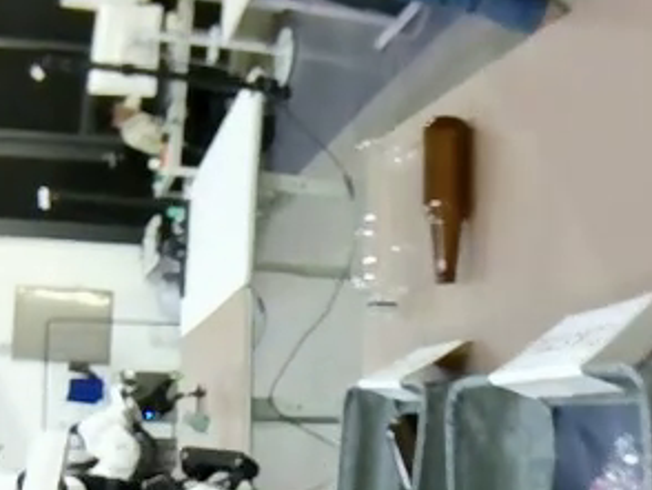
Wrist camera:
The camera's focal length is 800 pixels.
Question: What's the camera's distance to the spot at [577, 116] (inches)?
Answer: About 28.9 in.

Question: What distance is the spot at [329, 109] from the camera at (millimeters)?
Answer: About 4283 mm.

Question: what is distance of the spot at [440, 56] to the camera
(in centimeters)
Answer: It's roughly 305.9 cm from the lens.

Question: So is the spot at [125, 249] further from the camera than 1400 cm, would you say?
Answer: No

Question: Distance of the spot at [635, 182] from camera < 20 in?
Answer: No

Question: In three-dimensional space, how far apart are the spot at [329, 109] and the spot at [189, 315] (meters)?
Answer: That's roughly 1.861 m.

